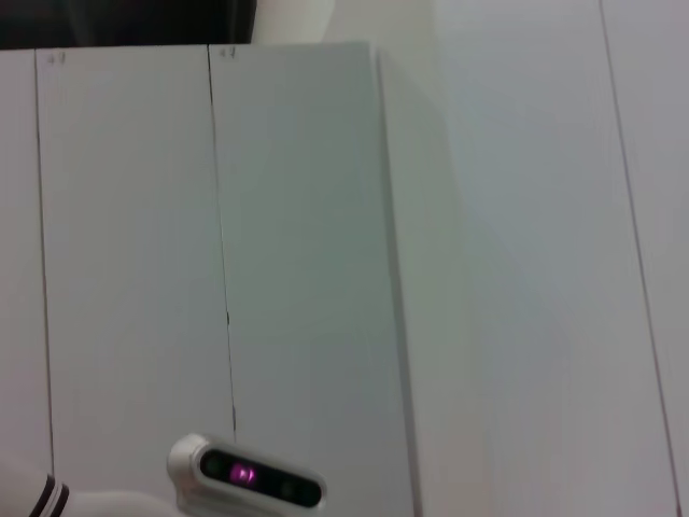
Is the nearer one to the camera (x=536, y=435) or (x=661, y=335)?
(x=661, y=335)

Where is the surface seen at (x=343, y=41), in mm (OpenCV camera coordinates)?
(-18, -496, 1481)

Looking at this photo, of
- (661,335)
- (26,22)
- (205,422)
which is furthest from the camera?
(26,22)

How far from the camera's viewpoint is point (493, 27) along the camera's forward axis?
80.2cm

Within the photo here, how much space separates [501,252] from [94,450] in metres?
0.98

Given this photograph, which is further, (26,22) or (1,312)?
(26,22)

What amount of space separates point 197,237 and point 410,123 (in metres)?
0.55

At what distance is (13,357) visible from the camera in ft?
4.51

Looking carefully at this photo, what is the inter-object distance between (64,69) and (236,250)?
55.7 centimetres

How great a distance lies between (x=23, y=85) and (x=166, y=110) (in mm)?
315

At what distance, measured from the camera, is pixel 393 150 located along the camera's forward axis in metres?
1.32

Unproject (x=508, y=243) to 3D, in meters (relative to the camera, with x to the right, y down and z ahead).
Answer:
(0.197, -0.021, 0.818)

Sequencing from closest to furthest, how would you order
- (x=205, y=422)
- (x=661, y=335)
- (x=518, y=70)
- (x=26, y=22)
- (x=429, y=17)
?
1. (x=661, y=335)
2. (x=518, y=70)
3. (x=429, y=17)
4. (x=205, y=422)
5. (x=26, y=22)

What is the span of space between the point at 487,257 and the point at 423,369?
1.312 ft

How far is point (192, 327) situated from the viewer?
1.41 m

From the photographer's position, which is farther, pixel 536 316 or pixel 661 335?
pixel 536 316

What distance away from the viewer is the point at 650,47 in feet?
1.77

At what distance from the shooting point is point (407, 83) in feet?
3.80

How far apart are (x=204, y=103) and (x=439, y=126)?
0.66 meters

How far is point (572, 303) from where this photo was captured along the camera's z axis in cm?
69.0

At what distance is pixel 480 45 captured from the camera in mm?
842

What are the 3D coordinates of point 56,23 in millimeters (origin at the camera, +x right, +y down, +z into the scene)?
(-1583, -1274, 3527)

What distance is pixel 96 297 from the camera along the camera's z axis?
1.41 m
